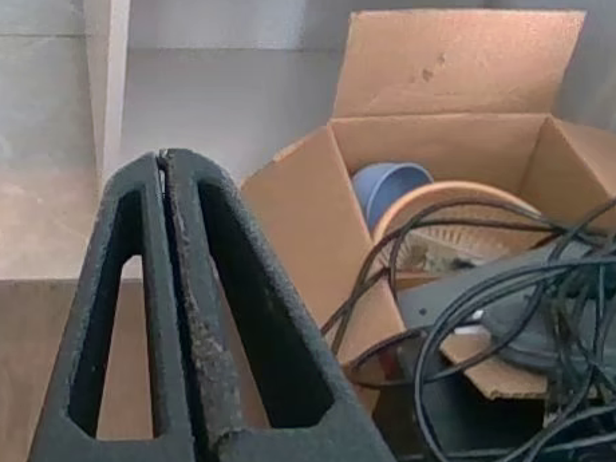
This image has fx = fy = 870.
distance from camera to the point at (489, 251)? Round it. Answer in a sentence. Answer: The point at (489, 251) is at a depth of 96 cm.
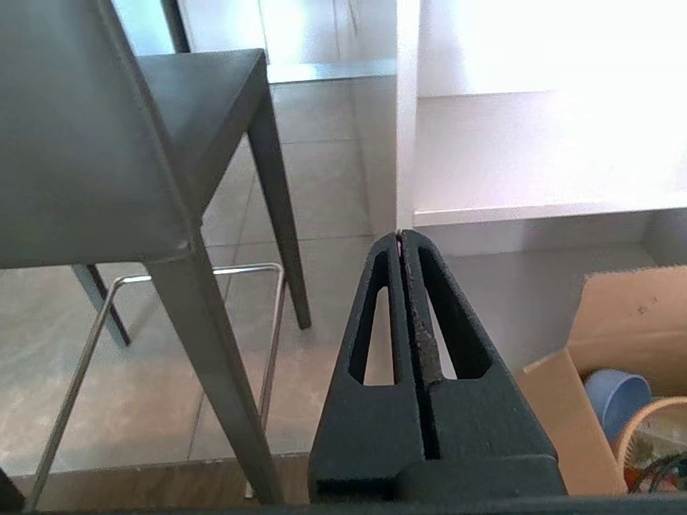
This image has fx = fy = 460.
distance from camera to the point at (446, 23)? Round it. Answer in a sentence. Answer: The point at (446, 23) is at a depth of 68 cm.
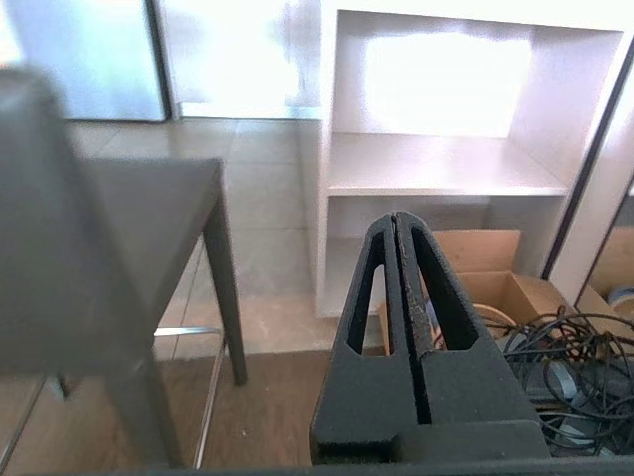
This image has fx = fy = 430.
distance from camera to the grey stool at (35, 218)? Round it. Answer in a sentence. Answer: The grey stool at (35, 218) is at a depth of 30 cm.
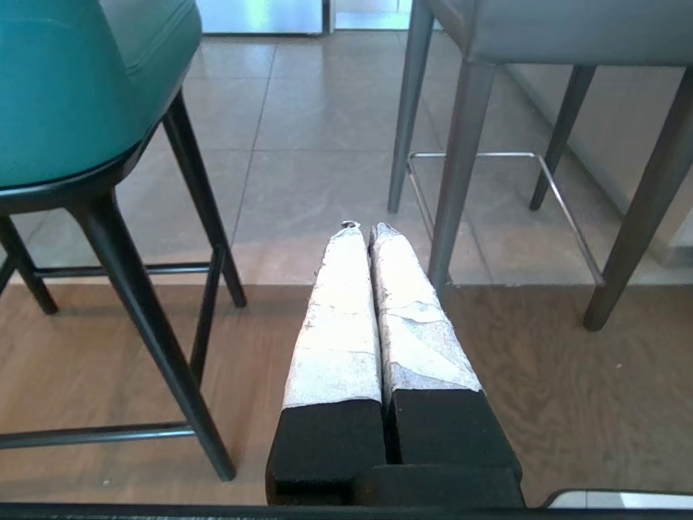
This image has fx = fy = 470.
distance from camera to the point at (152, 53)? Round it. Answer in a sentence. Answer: The point at (152, 53) is at a depth of 43 cm.
